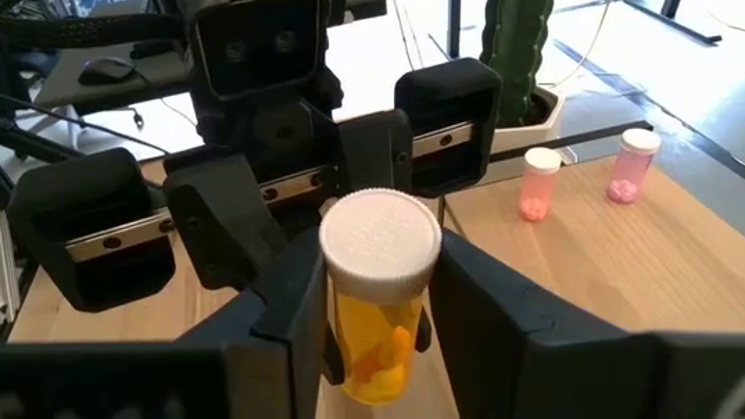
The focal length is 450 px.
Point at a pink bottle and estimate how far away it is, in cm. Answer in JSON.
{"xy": [641, 142], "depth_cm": 35.0}
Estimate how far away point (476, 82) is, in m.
0.181
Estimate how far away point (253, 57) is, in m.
0.156
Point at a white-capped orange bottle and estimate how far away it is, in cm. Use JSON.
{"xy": [379, 229], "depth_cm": 9.7}
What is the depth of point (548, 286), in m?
0.328
